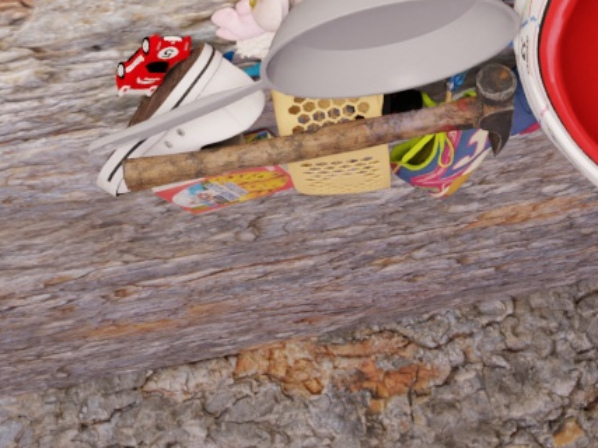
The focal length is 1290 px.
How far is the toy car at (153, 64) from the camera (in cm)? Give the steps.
Edges: (120, 94), (179, 35)
Actual size ≈ 7.3 cm
Size in the image = sqrt((179 - 120)^2 + (94 - 35)^2) = 83 px
Depth = focal length * actual size / size in the image = 1290 * 7.3 / 83 = 113.5 cm
